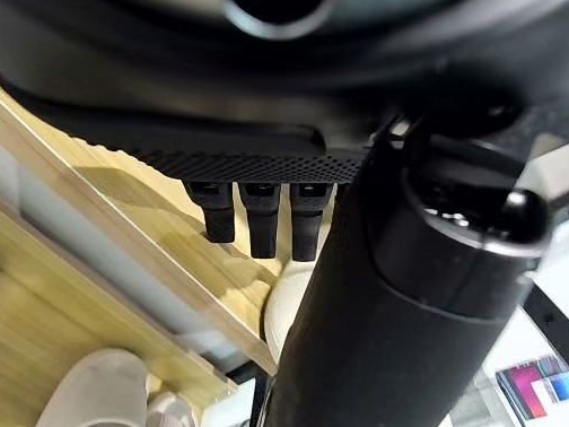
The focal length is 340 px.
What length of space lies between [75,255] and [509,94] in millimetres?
474

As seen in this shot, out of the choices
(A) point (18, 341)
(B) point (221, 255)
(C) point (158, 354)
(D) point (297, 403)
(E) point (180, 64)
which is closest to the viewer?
(E) point (180, 64)

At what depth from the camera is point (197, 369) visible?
503 millimetres

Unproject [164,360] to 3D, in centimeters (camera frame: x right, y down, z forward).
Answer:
(-17.7, 21.7, 49.1)

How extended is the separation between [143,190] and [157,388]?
0.460 m

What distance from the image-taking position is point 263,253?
0.170 metres

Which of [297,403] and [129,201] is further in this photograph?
[129,201]

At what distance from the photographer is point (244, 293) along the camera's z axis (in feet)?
0.625

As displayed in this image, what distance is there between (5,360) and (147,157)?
0.445 meters

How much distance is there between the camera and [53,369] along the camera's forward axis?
0.405 metres

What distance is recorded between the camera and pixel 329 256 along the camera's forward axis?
6.3cm

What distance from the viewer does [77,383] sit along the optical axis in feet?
1.304

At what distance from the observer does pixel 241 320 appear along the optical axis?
0.179 metres

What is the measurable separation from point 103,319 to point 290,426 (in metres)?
0.456

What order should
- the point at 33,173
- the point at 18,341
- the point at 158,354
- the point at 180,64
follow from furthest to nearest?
1. the point at 158,354
2. the point at 18,341
3. the point at 33,173
4. the point at 180,64

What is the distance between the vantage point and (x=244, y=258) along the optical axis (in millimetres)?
203

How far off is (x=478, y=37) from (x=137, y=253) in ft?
0.512

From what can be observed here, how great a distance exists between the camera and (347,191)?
63mm

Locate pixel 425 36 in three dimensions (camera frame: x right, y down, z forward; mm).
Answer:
(17, -21, 43)

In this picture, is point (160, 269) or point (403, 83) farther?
point (160, 269)

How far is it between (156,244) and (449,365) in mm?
136

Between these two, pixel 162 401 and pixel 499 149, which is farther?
pixel 162 401

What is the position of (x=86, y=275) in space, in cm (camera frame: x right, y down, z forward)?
(-24.7, 7.7, 42.8)
